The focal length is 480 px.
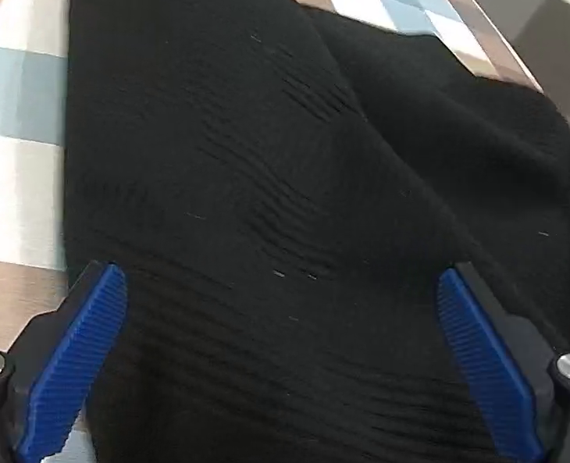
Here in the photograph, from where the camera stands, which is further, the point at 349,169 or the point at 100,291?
the point at 349,169

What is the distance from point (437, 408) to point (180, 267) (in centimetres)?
12.2

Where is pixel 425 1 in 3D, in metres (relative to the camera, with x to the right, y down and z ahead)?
(0.177, -0.277, 0.526)

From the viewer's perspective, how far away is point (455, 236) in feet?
0.77

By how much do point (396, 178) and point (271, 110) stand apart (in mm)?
74

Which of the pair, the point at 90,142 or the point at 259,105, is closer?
the point at 90,142

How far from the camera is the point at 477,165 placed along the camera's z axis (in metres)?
0.29

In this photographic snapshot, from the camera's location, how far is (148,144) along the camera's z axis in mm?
204

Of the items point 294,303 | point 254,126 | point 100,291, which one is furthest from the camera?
point 254,126

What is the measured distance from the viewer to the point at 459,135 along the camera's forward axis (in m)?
0.29

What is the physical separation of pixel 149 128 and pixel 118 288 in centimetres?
11.4

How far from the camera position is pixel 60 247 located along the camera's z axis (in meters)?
0.20

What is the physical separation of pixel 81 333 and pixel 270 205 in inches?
5.38

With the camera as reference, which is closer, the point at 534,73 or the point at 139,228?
the point at 139,228

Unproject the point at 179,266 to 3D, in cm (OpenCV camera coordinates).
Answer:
(-4.0, 1.4, 18.2)

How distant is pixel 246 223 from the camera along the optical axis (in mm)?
208

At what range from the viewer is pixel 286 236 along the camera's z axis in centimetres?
21.7

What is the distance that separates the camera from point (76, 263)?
167 millimetres

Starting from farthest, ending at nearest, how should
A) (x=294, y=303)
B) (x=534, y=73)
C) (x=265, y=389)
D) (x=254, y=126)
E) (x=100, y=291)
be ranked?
(x=534, y=73) > (x=254, y=126) > (x=294, y=303) > (x=265, y=389) > (x=100, y=291)

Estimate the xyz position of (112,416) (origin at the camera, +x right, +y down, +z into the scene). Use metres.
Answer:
(-0.058, 0.066, 0.150)

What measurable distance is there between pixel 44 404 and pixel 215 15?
9.58 inches

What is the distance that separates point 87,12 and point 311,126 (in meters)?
0.14

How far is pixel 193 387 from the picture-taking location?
163 millimetres
